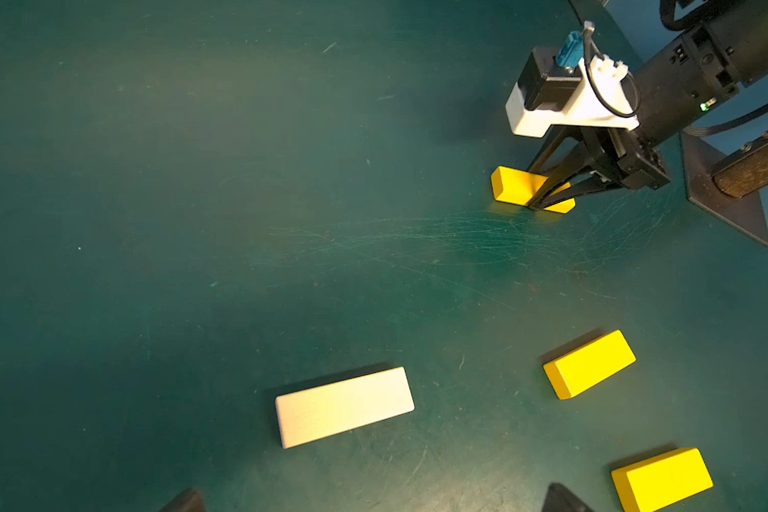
What's the left/right, up/down, in/out move that gets the jaws onto the yellow block @ x=665, y=478? Answer: Right 22.9 cm; down 16.2 cm; forward 11.2 cm
